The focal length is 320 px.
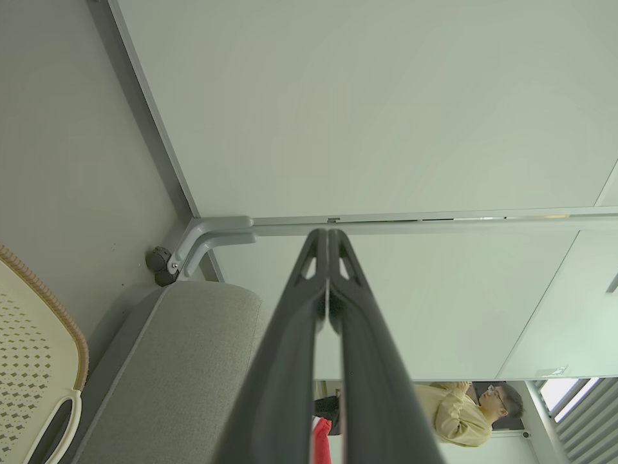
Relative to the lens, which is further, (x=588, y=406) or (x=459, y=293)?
(x=588, y=406)

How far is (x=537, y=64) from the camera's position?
0.620 metres

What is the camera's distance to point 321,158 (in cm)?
80.4

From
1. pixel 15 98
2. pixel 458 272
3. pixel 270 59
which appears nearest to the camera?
pixel 15 98

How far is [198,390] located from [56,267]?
341 mm

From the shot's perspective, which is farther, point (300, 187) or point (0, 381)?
point (300, 187)

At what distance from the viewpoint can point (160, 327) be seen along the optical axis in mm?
641

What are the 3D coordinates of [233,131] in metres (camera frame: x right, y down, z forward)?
(-0.185, -0.251, 0.771)

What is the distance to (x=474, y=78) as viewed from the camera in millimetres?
650

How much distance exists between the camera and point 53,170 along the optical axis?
563mm

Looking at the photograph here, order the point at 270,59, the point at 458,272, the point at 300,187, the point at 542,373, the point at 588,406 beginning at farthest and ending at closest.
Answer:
the point at 588,406, the point at 542,373, the point at 458,272, the point at 300,187, the point at 270,59

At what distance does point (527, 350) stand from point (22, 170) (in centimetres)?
175.9

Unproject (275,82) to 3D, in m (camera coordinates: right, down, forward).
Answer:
(-0.072, -0.335, 0.690)

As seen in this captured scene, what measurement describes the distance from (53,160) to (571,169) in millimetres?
1167

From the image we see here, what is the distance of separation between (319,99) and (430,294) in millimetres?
788

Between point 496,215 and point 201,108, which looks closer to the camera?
point 201,108

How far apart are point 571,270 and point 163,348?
1.236m

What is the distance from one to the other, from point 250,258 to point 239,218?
166 millimetres

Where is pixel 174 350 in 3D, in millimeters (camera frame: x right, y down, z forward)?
(-249, 220, 595)

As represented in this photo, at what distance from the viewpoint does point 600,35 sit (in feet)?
1.879

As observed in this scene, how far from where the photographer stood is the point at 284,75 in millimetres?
678

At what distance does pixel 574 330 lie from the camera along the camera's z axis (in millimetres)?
1230

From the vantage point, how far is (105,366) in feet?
1.950
